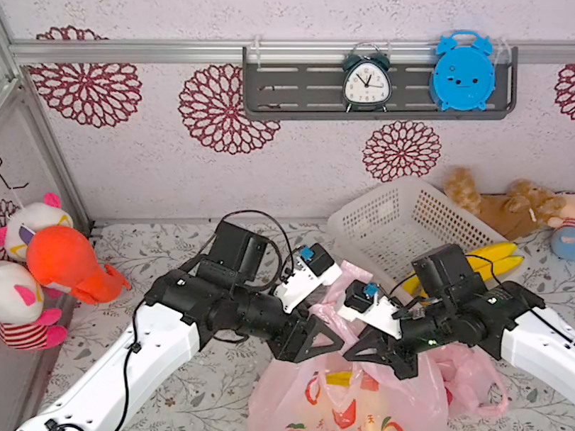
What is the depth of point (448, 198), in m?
1.12
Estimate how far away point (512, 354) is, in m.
0.57
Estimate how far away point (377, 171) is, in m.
1.19
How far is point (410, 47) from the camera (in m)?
0.94
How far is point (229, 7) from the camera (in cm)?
90.3
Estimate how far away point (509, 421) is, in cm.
93.2
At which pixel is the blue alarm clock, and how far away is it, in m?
(464, 77), 0.917 m
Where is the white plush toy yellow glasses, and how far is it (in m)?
(25, 219), 0.947 m
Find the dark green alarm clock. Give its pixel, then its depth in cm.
(367, 82), 91.8 cm
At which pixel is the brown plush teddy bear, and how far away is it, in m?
(525, 203), 1.084 m
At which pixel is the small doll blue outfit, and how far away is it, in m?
(574, 238), 1.125 m
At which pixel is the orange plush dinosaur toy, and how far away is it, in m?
(53, 256), 0.909 m
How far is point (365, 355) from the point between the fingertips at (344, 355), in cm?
3.2
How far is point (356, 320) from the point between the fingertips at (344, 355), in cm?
10.2
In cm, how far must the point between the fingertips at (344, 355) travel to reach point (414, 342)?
12.1
